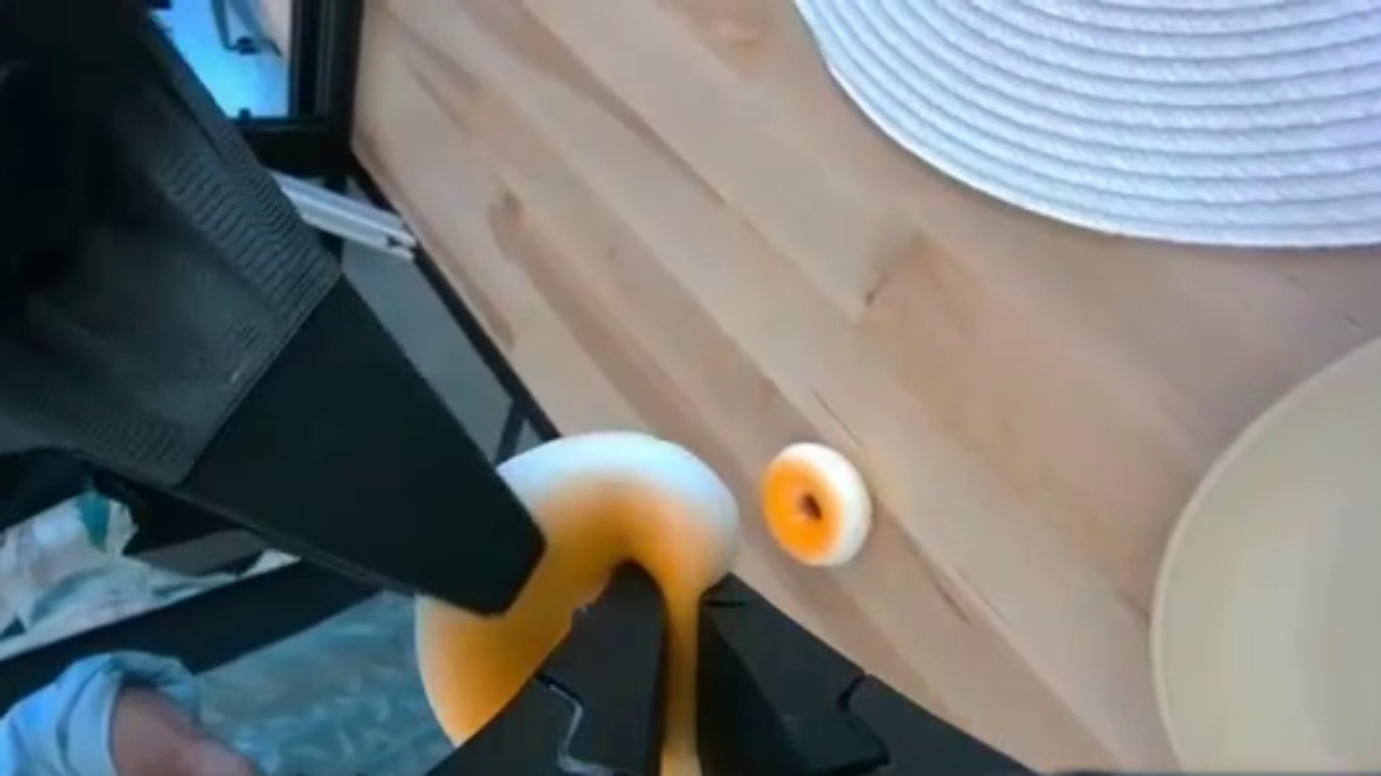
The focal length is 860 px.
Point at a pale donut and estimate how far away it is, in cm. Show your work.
Location: (818, 512)
Opposite edges: (817, 444), (817, 564)
Span in the image = 564 − 444 = 120 px
True span ≈ 4.7 cm
Depth = focal length × true span / span in the image = 860 × 4.7 / 120 = 33.7 cm
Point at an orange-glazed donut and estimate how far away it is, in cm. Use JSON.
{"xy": [627, 499], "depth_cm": 10.1}
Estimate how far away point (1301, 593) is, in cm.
21.7
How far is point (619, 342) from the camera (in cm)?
43.0
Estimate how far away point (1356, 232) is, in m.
0.193
